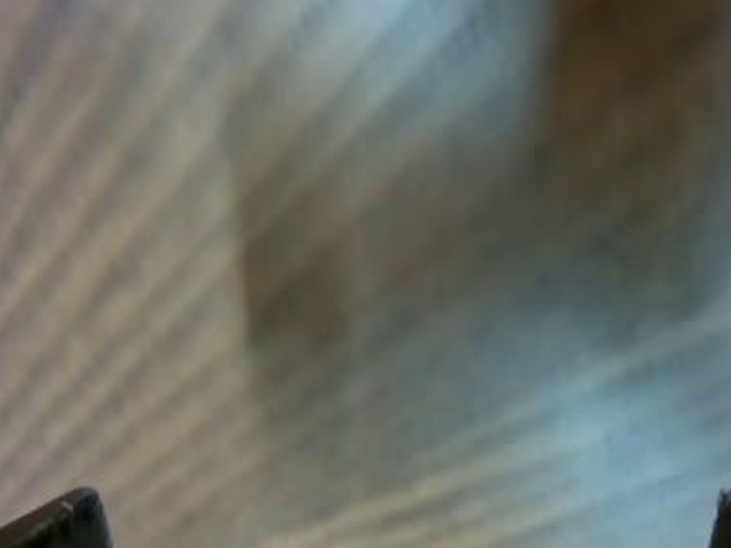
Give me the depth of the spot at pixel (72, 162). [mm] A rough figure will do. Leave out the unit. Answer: 133
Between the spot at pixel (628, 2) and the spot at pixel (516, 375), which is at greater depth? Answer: spot at pixel (516, 375)
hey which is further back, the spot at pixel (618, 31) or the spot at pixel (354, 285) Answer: spot at pixel (354, 285)
